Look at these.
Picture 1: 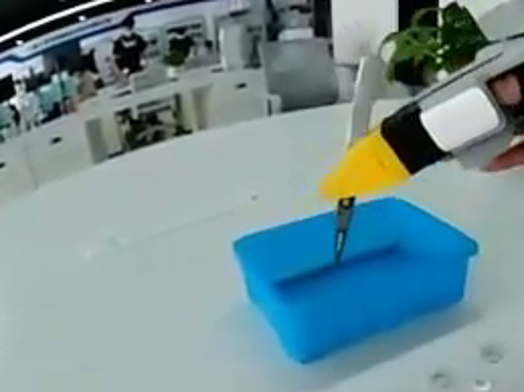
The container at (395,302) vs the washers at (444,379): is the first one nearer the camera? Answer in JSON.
{"result": false}

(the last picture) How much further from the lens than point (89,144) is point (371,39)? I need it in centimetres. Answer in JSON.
{"result_cm": 60.5}

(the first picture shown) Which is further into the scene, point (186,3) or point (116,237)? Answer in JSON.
{"result": "point (186,3)"}

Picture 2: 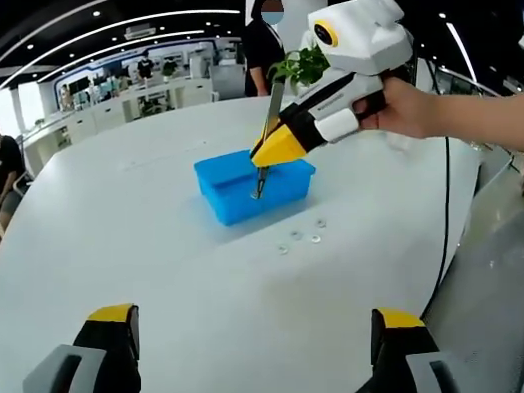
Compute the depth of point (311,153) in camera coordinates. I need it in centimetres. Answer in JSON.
{"result_cm": 50.4}

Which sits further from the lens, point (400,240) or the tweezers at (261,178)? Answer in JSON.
{"result": "point (400,240)"}

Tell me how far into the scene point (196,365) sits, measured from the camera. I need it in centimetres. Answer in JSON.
{"result_cm": 14.5}

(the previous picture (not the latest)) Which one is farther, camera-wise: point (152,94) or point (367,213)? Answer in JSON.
{"result": "point (152,94)"}

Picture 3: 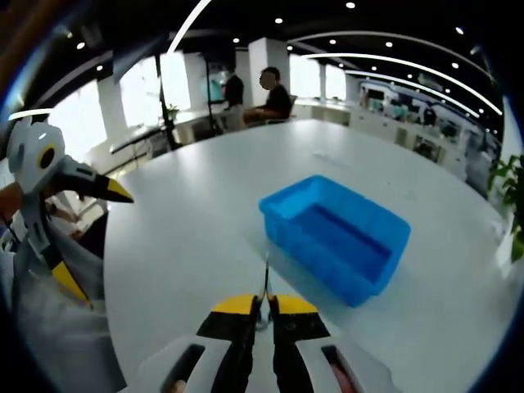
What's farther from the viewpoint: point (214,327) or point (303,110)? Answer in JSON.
{"result": "point (303,110)"}

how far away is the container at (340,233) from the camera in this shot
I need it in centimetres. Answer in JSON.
{"result_cm": 23.5}

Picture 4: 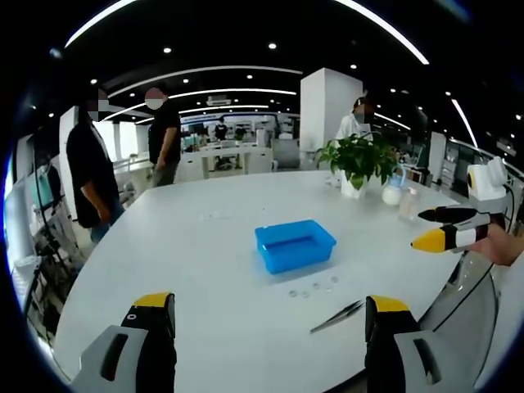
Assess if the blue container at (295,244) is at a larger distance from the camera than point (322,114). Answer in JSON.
{"result": false}

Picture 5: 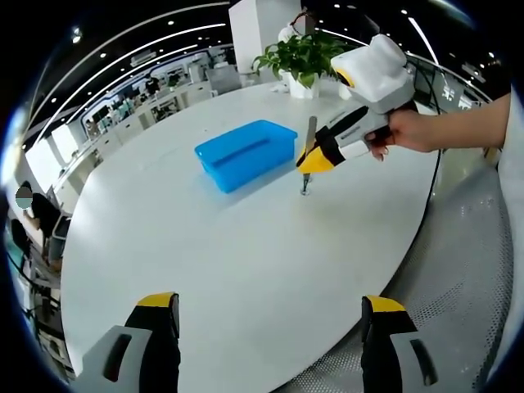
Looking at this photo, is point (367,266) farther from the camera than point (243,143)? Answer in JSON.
{"result": false}

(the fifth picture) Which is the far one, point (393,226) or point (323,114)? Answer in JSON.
{"result": "point (323,114)"}

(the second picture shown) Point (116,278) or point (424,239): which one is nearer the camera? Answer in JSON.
{"result": "point (116,278)"}

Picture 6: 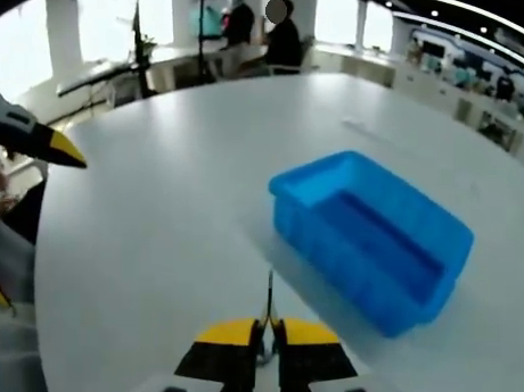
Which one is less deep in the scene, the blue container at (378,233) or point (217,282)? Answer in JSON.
{"result": "point (217,282)"}

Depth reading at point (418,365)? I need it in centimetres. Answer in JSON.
{"result_cm": 12.2}

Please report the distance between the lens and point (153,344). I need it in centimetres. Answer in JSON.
{"result_cm": 14.1}

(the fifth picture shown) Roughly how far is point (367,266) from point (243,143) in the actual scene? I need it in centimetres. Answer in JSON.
{"result_cm": 33.7}

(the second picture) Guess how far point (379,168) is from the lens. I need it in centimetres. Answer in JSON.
{"result_cm": 46.1}

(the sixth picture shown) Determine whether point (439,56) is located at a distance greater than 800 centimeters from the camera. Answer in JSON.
{"result": false}

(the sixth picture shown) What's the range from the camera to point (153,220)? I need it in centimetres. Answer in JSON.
{"result_cm": 24.2}

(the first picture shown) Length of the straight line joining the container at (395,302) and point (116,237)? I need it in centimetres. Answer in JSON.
{"result_cm": 40.8}

